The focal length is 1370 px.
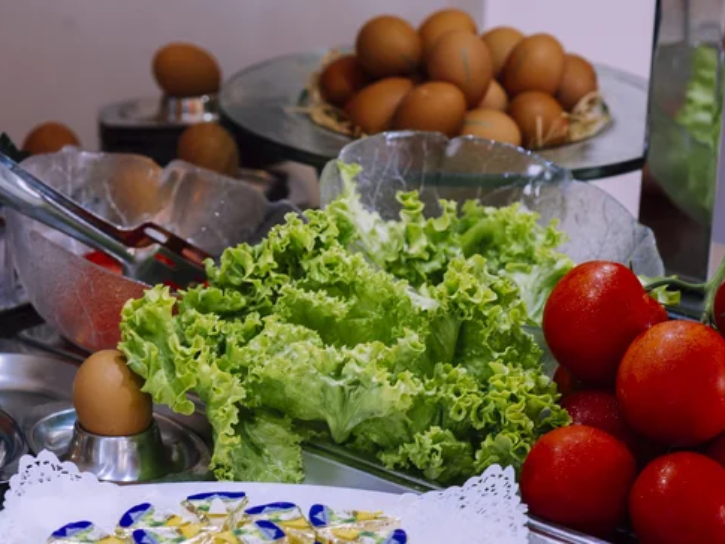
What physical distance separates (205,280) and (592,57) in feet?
6.71

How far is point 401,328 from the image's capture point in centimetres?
113

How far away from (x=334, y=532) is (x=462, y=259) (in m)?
0.33

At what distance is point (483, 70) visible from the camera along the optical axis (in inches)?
71.1

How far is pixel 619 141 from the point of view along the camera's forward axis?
1735 mm

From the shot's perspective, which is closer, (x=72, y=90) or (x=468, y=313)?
(x=468, y=313)

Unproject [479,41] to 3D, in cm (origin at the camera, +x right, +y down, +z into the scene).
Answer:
(15, -31, 182)

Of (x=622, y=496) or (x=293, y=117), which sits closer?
(x=622, y=496)

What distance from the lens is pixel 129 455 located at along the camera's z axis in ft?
3.67

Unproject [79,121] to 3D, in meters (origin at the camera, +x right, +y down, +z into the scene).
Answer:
(-0.76, -0.40, 3.69)

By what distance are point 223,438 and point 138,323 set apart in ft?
0.44

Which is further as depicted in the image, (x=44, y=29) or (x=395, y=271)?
(x=44, y=29)

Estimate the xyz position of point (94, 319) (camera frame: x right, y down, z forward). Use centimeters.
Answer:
(-25, 4, 130)

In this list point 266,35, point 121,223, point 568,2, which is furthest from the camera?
point 266,35

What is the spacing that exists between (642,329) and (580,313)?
0.05 m

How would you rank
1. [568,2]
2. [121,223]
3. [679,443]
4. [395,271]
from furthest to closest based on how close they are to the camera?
[568,2]
[121,223]
[395,271]
[679,443]

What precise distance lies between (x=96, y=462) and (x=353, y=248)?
33 cm

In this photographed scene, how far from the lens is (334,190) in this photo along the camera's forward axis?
1395 mm

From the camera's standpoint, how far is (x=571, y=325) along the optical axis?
3.35ft

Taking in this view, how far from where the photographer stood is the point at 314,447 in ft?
3.56

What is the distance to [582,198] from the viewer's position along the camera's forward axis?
1460 millimetres

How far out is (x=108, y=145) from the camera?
2.13 meters

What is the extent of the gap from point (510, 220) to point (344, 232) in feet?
0.59
